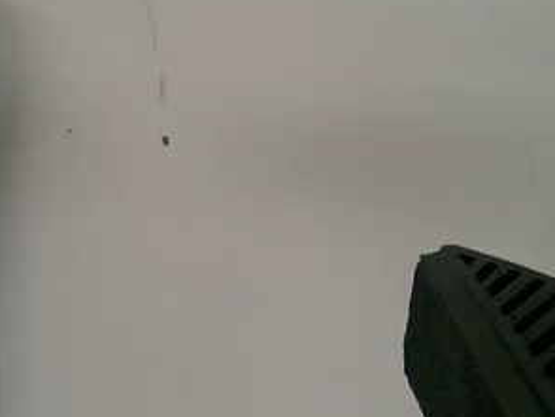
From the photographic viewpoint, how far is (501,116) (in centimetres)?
49.2

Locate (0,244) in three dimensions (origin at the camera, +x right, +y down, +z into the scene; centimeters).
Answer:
(-15.7, 2.1, 40.4)

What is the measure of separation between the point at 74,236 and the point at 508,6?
0.34m

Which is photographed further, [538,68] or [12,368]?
[538,68]

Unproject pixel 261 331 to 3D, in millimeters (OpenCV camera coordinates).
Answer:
(-10, 68, 411)

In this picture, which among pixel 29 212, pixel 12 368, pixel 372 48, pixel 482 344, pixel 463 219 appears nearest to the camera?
pixel 482 344

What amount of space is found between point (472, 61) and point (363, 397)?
23.7 centimetres

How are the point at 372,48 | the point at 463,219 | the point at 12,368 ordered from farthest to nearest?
the point at 372,48, the point at 463,219, the point at 12,368

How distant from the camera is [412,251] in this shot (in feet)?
1.46

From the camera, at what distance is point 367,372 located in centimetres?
41.3

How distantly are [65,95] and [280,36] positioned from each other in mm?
146

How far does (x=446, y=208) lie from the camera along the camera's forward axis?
459 millimetres

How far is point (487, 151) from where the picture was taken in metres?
0.48

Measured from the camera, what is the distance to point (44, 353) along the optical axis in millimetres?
386

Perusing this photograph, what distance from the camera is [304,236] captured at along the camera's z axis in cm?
43.7

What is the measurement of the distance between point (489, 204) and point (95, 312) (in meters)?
0.24

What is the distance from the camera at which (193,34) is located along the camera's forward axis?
0.48 metres

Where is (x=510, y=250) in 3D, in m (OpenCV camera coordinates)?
(0.137, 0.025, 0.456)

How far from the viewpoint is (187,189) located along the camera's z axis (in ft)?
1.43

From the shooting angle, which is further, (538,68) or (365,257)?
(538,68)

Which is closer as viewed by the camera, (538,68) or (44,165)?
(44,165)

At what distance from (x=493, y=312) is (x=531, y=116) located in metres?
0.42

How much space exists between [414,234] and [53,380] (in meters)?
0.22
